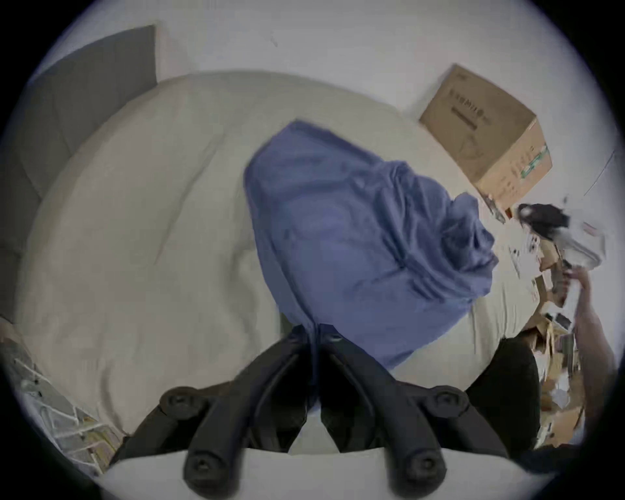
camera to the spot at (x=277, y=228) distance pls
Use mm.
190 mm
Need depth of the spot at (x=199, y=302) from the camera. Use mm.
140 mm
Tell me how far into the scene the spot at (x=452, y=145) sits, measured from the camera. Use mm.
659 mm
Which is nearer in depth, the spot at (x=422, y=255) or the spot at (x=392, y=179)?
the spot at (x=422, y=255)
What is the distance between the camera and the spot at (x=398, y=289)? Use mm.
199 mm
